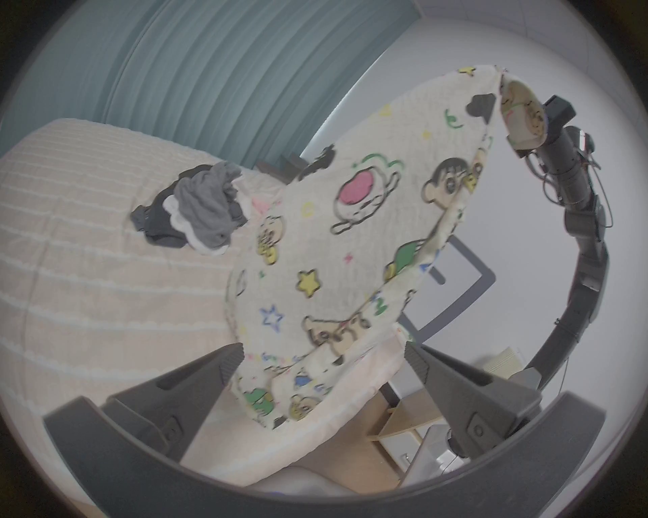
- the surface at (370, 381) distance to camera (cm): 39.3
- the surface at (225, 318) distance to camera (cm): 31.0
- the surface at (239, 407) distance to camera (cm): 20.2
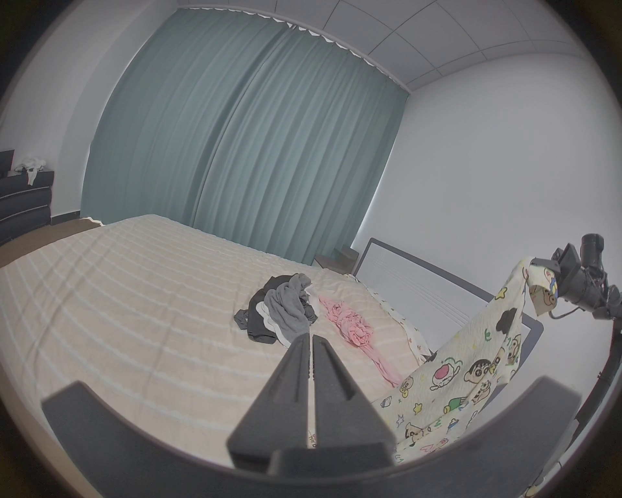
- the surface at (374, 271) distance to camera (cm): 140.3
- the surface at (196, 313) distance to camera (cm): 48.0
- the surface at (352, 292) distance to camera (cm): 102.5
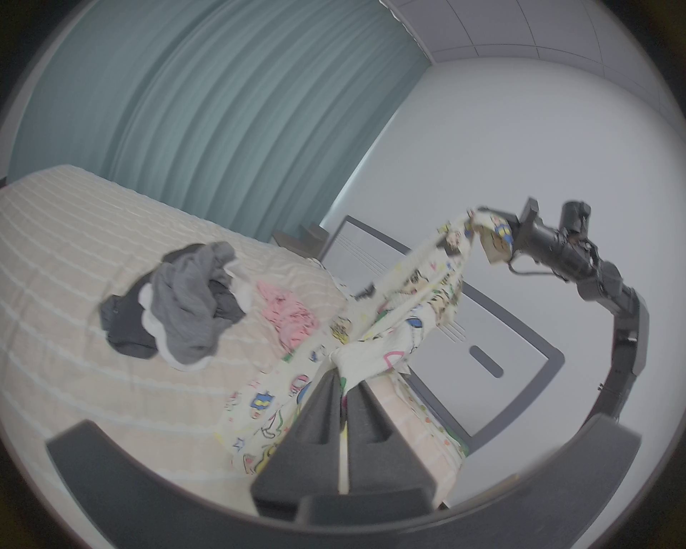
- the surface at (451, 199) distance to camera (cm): 82.9
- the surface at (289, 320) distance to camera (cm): 53.1
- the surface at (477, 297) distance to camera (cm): 61.2
